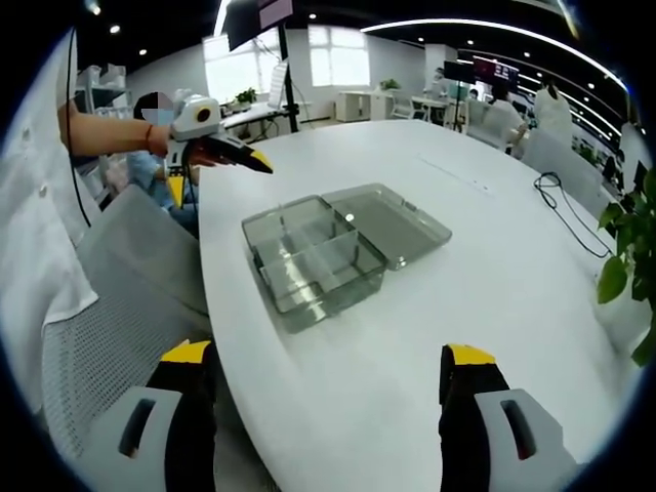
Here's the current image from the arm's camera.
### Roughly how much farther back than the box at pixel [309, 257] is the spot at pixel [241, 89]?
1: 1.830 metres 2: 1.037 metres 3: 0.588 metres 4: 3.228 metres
4

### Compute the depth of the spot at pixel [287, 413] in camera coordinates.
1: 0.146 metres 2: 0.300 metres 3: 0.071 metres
1

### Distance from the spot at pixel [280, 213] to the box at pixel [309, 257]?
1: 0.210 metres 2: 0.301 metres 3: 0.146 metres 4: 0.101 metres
4

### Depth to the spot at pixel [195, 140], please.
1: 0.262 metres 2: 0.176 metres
1

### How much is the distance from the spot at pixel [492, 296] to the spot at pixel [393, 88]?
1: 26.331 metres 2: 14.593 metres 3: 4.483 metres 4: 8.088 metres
3

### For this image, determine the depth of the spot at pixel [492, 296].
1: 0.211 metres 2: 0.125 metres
1

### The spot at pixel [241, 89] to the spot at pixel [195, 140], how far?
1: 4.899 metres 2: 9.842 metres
1

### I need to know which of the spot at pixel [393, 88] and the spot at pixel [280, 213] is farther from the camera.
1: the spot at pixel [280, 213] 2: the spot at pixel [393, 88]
2

